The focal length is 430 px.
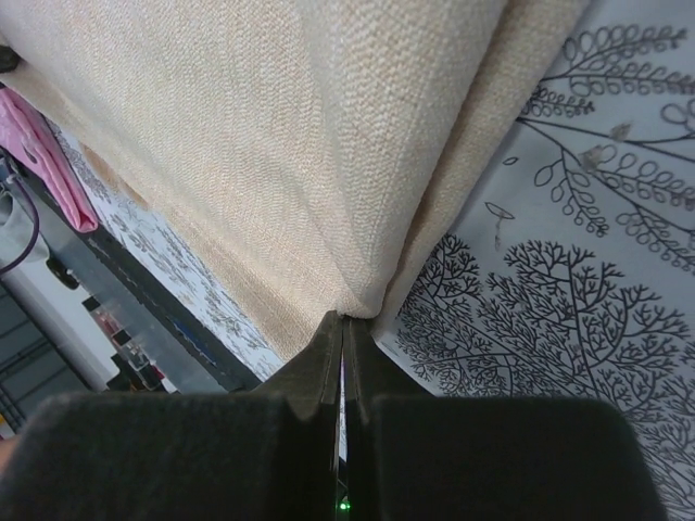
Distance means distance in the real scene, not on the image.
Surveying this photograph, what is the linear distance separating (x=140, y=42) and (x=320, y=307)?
10.5cm

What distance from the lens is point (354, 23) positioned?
0.241 ft

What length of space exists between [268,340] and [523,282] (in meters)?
0.13

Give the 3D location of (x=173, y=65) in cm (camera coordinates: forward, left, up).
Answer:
(13.1, 5.4, 6.2)

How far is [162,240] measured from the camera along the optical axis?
275 millimetres

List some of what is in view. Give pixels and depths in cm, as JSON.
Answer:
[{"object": "cloth", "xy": [326, 141], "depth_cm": 10.4}]

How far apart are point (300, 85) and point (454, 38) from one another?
0.145 ft

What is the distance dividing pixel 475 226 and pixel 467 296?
23 millimetres

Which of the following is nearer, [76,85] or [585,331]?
[585,331]

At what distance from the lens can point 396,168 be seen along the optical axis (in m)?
0.09

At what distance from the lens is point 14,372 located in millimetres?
2162

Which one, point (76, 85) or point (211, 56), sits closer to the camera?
point (211, 56)

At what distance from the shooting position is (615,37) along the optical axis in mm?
60

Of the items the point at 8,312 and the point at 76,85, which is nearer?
the point at 76,85

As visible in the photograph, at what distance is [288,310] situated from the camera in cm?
17.9

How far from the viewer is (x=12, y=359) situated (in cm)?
218.9

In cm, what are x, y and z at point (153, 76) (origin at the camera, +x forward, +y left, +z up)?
(14.2, 6.5, 6.3)

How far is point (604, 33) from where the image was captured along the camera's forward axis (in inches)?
2.37
